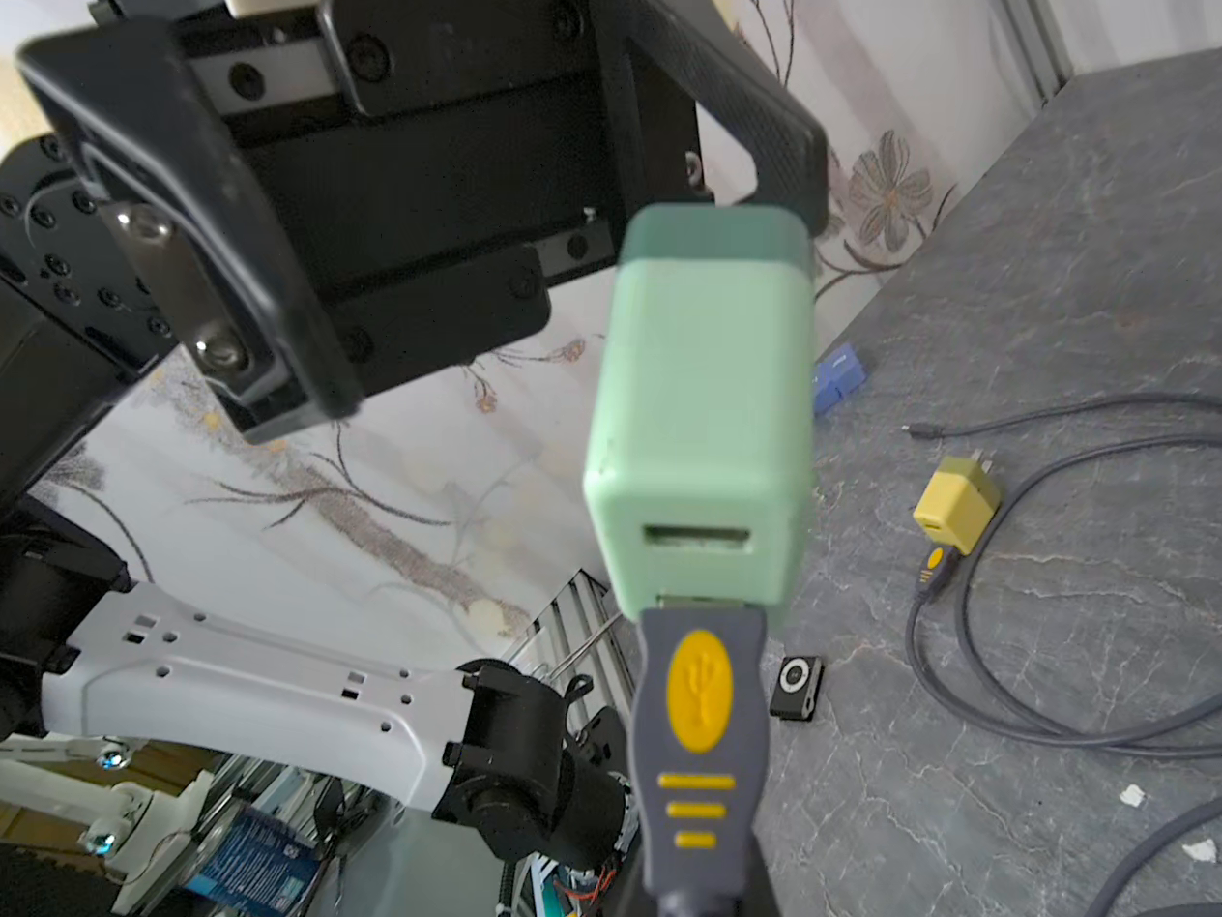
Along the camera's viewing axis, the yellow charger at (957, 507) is 40.3 cm out.
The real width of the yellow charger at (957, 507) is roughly 4.5 cm.
